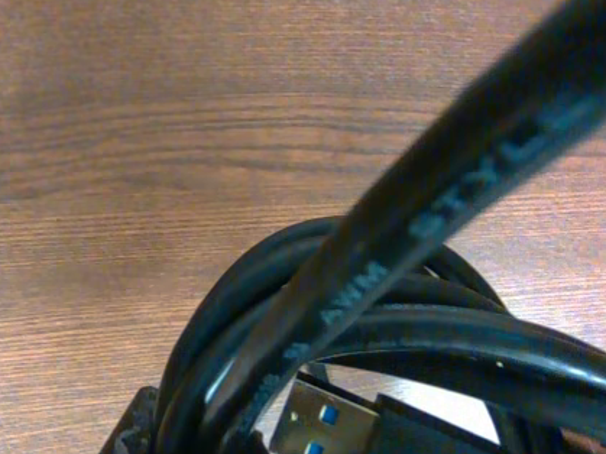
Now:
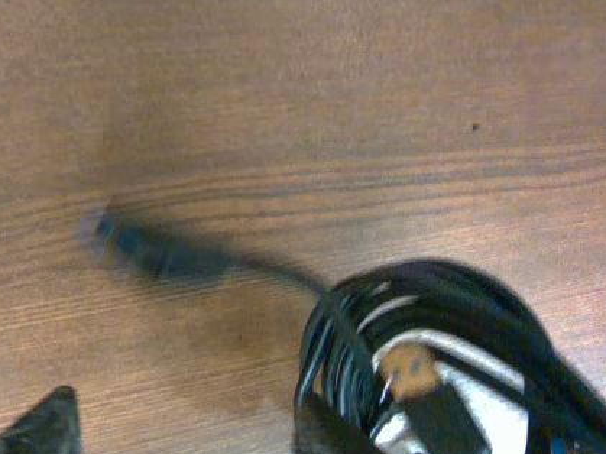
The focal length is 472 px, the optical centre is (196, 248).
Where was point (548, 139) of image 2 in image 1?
out of view
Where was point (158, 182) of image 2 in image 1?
[245, 102]
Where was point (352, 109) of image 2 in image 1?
[463, 45]
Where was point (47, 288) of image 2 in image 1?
[118, 200]
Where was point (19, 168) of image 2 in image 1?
[101, 69]
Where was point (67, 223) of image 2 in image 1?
[145, 134]
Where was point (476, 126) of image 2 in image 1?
hidden
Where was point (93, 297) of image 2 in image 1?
[164, 215]
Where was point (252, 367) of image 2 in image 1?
hidden
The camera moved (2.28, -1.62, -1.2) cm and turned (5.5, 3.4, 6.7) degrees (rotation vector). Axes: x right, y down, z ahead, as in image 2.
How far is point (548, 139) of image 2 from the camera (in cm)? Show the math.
Match in image 1: out of view, so can't triangulate
Estimated depth ≈ 31.3 cm
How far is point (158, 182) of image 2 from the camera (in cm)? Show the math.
Match in image 1: (245, 102)
Lens distortion: small
Without the rotation = (245, 102) rotated by (-5.5, -3.4, -6.7) degrees = (202, 148)
Parallax in x = 202 - 158 = 44 px
Pixels from centre = 202 - 196 = 6 px
Depth = (focal length × move right - pixels from centre × move ahead) / parallax = (472 × 2.28 - 6 × (-1.2)) / 44 = (1076.16 - (-7.2)) / 44 = 1083.36 / 44 = 24.6 cm
